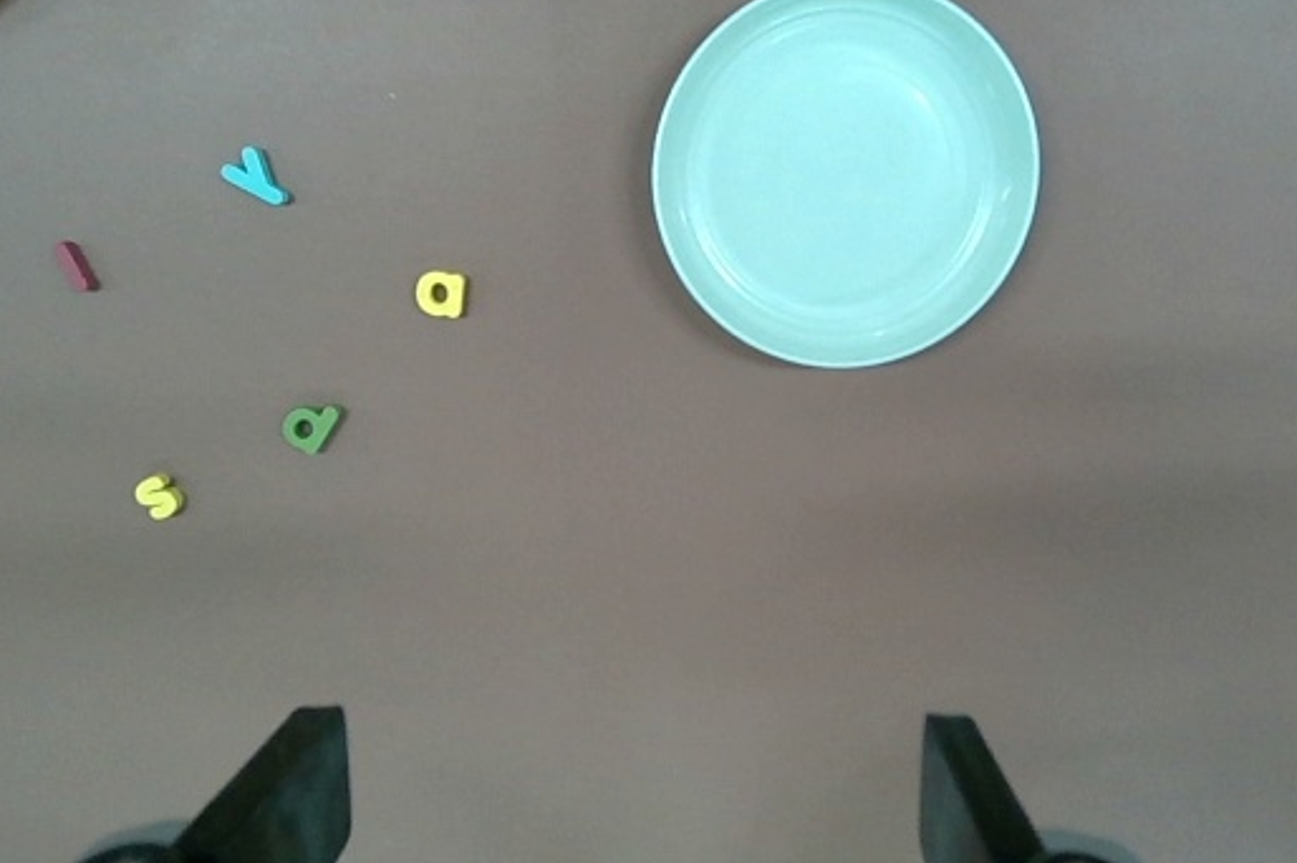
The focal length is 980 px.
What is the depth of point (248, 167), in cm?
51.8
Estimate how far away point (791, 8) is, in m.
0.493
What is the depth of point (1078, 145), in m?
0.520
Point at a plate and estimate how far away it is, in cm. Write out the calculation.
Position in the image: (844, 167)
Edge pixels: (654, 171), (1038, 171)
Size in pixels = 1038 - 654 = 384 px
Actual size ≈ 19.7 cm
Depth = focal length * actual size / size in pixels = 980 * 19.7 / 384 = 50.3 cm
